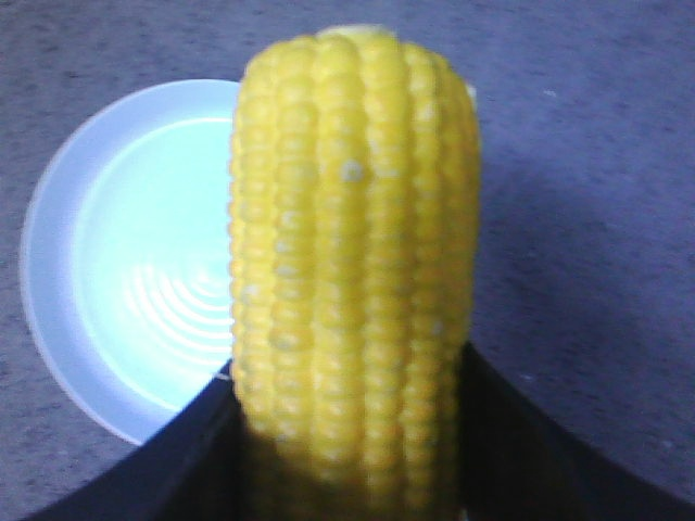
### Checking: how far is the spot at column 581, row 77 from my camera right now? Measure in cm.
about 27.7 cm

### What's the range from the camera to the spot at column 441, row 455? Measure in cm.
about 8.0 cm

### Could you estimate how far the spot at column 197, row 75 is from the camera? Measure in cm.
about 29.3 cm

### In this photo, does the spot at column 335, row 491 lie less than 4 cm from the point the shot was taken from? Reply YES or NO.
NO

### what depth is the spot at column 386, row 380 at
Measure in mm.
about 84 mm

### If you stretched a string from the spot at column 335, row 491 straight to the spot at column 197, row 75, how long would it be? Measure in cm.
about 26.0 cm

